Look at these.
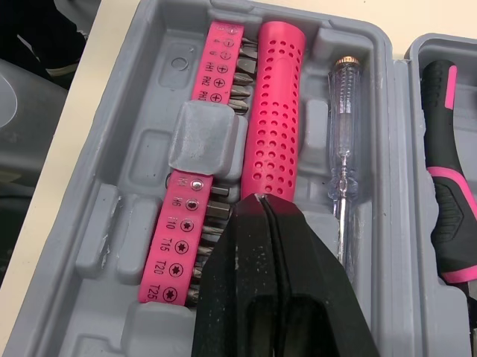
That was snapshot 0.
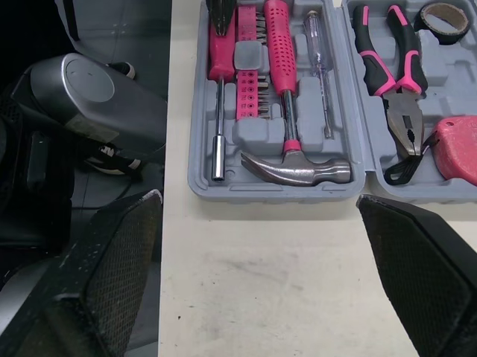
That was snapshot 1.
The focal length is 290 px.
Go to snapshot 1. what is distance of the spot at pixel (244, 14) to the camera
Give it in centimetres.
About 26.0 cm.
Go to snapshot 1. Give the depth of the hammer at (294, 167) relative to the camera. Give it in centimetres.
About 20.0 cm.
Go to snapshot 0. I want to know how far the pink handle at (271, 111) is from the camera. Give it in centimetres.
About 11.8 cm.
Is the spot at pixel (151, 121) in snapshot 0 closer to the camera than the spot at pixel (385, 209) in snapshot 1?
Nope.
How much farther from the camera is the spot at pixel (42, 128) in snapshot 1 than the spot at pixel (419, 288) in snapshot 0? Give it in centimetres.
17.5 cm.
